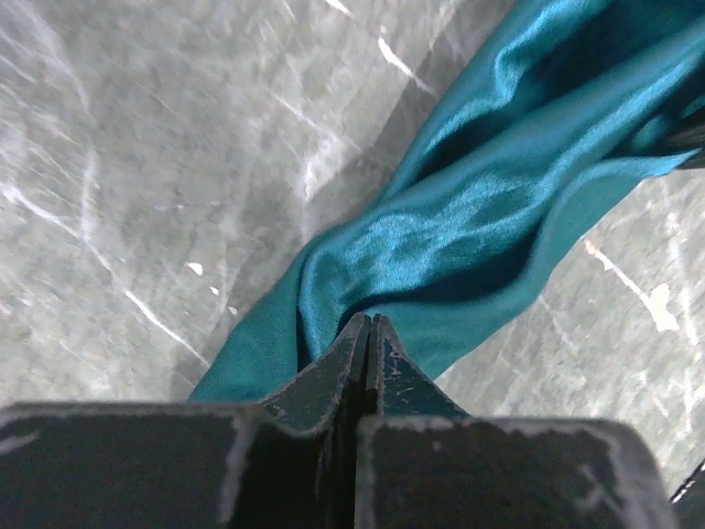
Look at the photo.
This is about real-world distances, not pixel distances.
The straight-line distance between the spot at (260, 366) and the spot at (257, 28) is 11 centimeters.
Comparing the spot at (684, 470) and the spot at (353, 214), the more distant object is the spot at (684, 470).
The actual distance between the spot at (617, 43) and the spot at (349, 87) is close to 10 centimeters.
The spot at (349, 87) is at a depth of 17 centimeters.
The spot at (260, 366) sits 18 centimeters from the camera.
